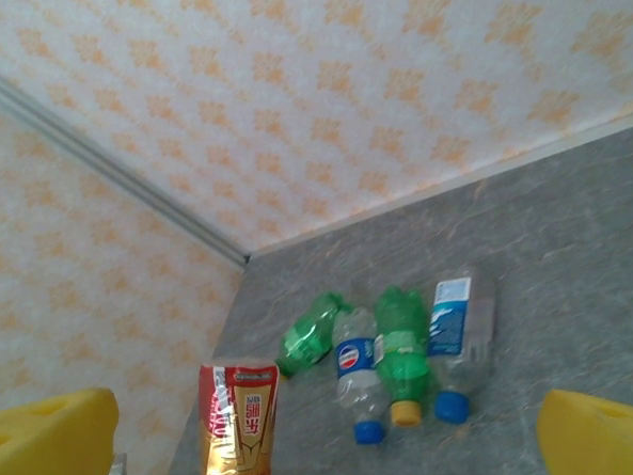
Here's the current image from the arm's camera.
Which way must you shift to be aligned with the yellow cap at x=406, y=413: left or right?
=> Right.
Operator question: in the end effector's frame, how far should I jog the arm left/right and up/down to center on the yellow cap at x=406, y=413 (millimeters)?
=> Right 78 millimeters, then down 255 millimeters.
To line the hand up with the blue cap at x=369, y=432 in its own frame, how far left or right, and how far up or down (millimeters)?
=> Right 45 millimeters, then down 297 millimeters.
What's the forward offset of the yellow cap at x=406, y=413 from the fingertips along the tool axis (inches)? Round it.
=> About 9 inches.
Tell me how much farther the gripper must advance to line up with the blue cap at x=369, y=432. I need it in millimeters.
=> About 249 millimeters.
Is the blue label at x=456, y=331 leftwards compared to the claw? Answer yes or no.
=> No.
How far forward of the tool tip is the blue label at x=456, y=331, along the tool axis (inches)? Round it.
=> About 11 inches.
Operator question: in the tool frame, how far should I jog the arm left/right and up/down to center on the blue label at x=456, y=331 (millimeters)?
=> Right 127 millimeters, then down 179 millimeters.
